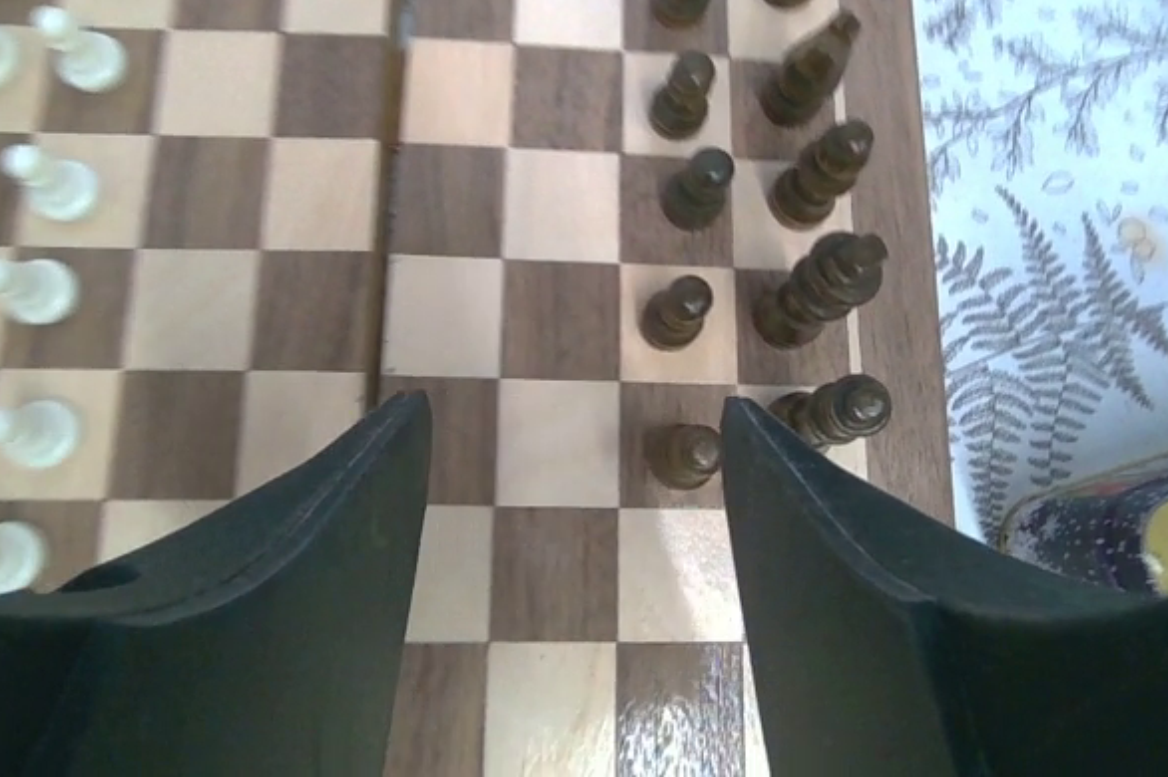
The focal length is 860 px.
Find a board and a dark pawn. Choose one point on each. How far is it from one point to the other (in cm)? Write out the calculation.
Board: pixel (573, 676), depth: about 19.6 cm
Dark pawn: pixel (696, 190), depth: about 20.7 cm
Offset across the image: about 11.7 cm
Depth offset = 20.7 - 19.6 = 1.1 cm
Total distance = sqrt(offset across the image^2 + depth offset^2) = sqrt(11.7^2 + 1.1^2) = 11.8 cm
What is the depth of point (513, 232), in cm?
22.0
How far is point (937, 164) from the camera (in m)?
0.264
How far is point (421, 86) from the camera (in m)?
0.228
